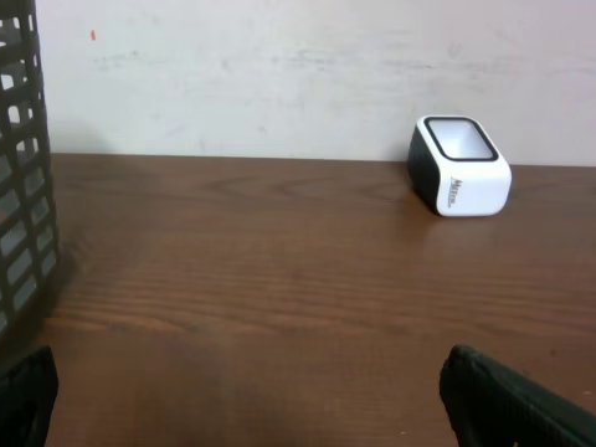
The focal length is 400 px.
- Give me the depth of the scanner at (458, 193). Round it.
- around 0.46 metres
- Would a move to the left bring the gripper in line with the scanner at (458, 193)? Reply YES or NO.
- NO
